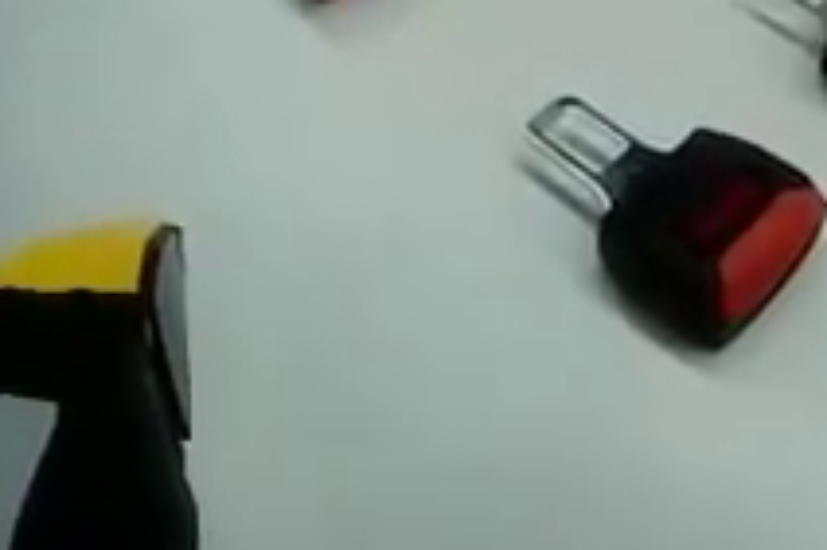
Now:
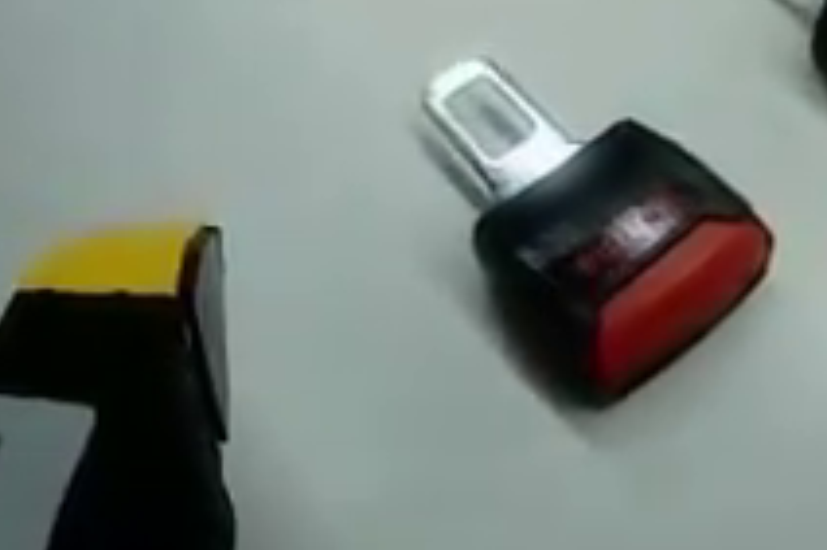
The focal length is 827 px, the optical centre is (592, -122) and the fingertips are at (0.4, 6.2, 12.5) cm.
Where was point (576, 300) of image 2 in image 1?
[694, 263]
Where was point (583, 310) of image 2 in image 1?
[702, 269]
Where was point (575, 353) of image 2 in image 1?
[695, 306]
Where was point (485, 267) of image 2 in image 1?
[604, 254]
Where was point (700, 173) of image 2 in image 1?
[769, 159]
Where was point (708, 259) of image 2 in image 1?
[787, 220]
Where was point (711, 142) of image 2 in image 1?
[755, 144]
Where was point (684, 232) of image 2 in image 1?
[768, 202]
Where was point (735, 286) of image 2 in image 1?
[804, 240]
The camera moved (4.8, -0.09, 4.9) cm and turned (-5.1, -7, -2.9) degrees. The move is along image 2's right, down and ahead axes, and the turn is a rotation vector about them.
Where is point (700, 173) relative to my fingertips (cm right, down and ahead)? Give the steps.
In image 1: (769, 159)
Lens distortion: large, but it has little effect on this depth
With the camera's turn undone = (769, 159) rotated by (5.1, 7, 2.9) degrees = (859, 98)
Parallax in x = 859 - 700 = 159 px
Pixels from centre = 859 - 592 = 267 px
Depth = (focal length · move right - pixels from centre · move ahead) / parallax = (827 · 4.8 - 267 · 4.9) / 159 = (3969.6 - 1308.3) / 159 = 2661.3 / 159 = 16.7 cm
Right of the camera ≈ 2.3 cm
Down from the camera ≈ 6.3 cm
From the fingertips = (right, down, depth) - fingertips = (2.3, 6.3, 16.7) - (0.4, 6.2, 12.5) = (1.9, 0.1, 4.2) cm
Between the fingers? no
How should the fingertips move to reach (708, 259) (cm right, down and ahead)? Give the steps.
In image 1: (787, 220)
Lens distortion: large, but it has little effect on this depth
With the camera's turn undone = (787, 220) rotated by (5.1, 7, 2.9) degrees = (873, 159)
Parallax in x = 873 - 708 = 165 px
Pixels from centre = 873 - 592 = 281 px
Depth = (focal length · move right - pixels from centre · move ahead) / parallax = (827 · 4.8 - 281 · 4.9) / 165 = (3969.6 - 1376.9) / 165 = 2592.7 / 165 = 15.7 cm
Right of the camera ≈ 2.4 cm
Down from the camera ≈ 7.9 cm
From the fingertips = (right, down, depth) - fingertips = (2.4, 7.9, 15.7) - (0.4, 6.2, 12.5) = (2.0, 1.7, 3.2) cm
Between the fingers? no
